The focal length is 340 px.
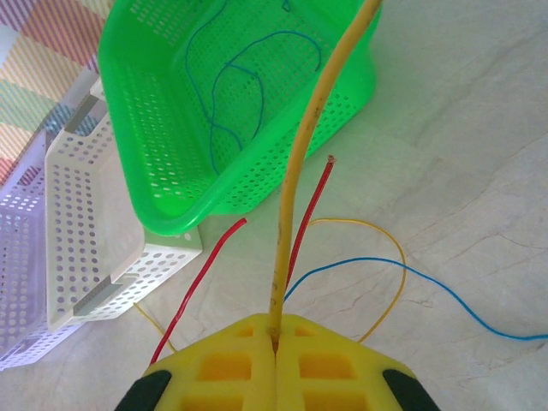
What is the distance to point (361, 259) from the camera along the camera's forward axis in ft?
0.88

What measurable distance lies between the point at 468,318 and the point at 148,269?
291 mm

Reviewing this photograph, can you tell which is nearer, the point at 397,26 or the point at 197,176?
the point at 397,26

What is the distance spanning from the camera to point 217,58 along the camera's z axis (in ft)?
1.43

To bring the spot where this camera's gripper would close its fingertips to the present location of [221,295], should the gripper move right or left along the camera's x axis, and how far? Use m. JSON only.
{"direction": "left", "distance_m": 0.052}

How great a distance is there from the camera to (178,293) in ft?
1.29

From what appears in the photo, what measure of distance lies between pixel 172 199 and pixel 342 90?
0.599 ft

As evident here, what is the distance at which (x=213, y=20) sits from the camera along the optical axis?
45.8cm

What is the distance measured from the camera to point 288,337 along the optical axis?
0.252 feet

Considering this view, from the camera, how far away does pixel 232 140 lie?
1.254ft

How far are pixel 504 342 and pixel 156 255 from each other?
29.1 centimetres

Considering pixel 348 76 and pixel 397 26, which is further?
pixel 397 26

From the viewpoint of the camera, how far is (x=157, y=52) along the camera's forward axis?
48.2cm

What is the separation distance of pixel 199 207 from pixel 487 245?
0.20 metres

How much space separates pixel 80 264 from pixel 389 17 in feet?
1.57

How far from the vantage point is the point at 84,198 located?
533mm

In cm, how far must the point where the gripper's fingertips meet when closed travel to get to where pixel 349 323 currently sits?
18.9

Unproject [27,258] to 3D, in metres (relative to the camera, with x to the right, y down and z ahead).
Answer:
(-0.482, 0.102, 0.664)

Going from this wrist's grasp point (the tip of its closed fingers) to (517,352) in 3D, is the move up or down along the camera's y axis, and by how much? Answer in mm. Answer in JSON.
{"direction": "down", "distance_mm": 51}

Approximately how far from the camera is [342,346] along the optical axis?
2.84 inches

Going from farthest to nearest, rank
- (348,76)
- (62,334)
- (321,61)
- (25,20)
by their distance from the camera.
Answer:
(62,334)
(25,20)
(321,61)
(348,76)

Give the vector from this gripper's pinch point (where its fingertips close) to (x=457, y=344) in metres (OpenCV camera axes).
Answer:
(0.120, 0.054, 0.123)

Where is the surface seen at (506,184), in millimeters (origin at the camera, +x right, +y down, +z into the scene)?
(155, -15, 218)

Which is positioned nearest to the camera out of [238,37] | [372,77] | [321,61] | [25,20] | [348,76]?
[348,76]

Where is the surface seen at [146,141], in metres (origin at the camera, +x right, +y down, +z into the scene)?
(-0.133, -0.070, 0.361)

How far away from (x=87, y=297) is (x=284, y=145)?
267 millimetres
